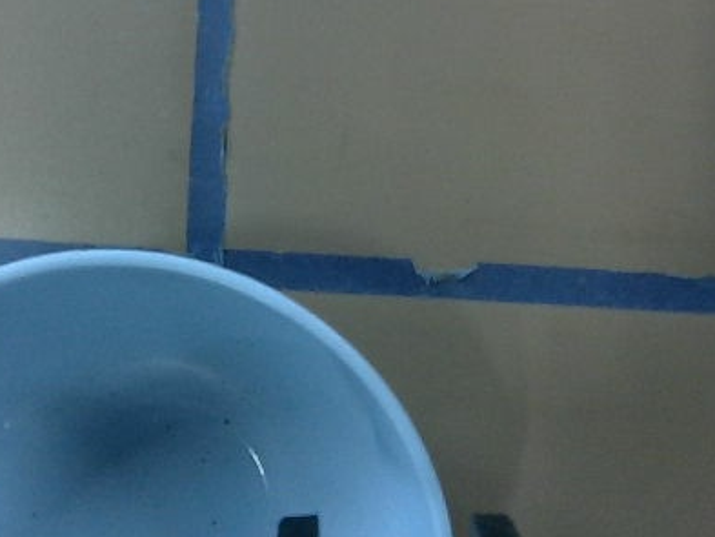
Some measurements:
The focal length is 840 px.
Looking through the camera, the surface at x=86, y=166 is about 21.5 cm away.
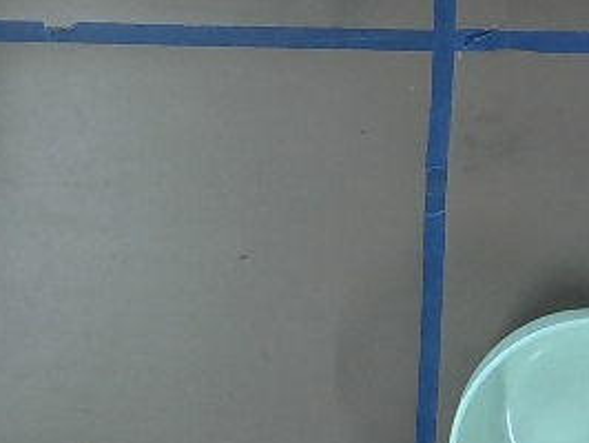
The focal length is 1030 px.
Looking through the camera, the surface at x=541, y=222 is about 49.7 cm away.
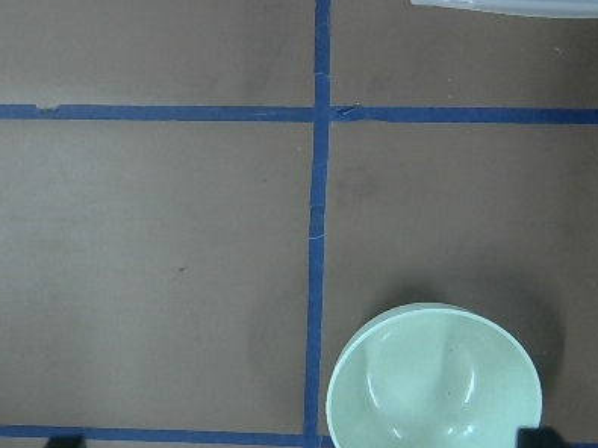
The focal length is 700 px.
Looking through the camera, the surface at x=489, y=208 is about 48.2 cm away.
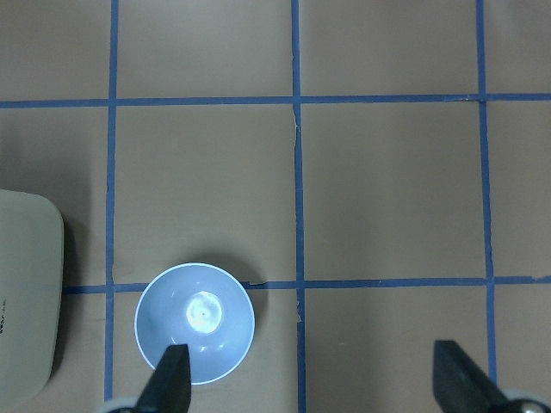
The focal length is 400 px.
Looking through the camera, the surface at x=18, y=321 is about 40.9 cm away.
